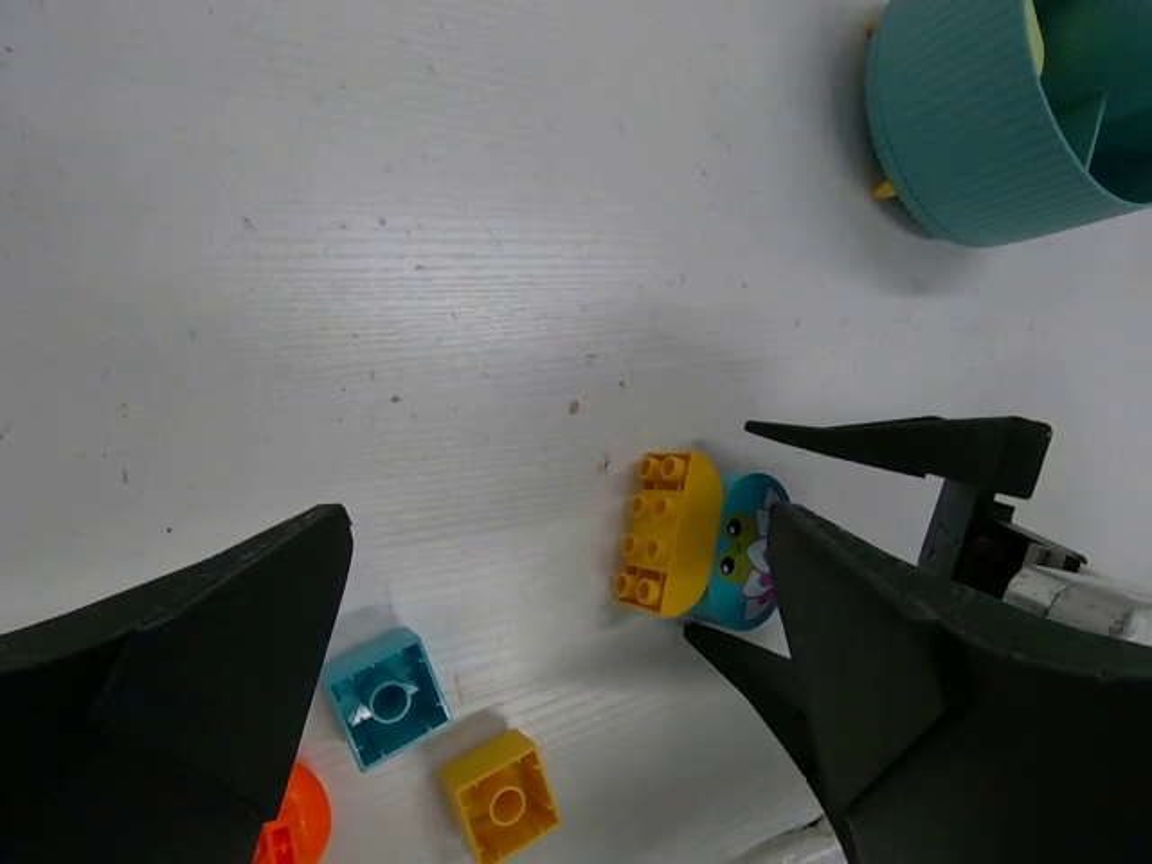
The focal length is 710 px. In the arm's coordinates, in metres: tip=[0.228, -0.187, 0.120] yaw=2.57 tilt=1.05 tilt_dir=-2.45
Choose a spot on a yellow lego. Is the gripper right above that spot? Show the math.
Yellow lego: at (677, 504)
Going straight down, the gripper lands at: (414, 513)
Error right in the image ≈ 0.094 m
Error up in the image ≈ 0.002 m
Image right, in the arm's axes = (cos(yaw), sin(yaw)) = (cos(2.57), sin(2.57)) = (-0.841, 0.541)
Image up, in the arm's axes = (-sin(yaw), cos(yaw)) = (-0.541, -0.841)
Move = error right · image right + error up · image up = 0.094 · (-0.841, 0.541) + 0.002 · (-0.541, -0.841) = (-0.080, 0.049) m
Target = tip + move = (0.228, -0.187) + (-0.080, 0.049) = (0.148, -0.138) m
Distance to move = √((-0.080)² + 0.049²) = 0.094 m
Lined up (within 0.02 m)? 0.094 ≥ 0.02, so no
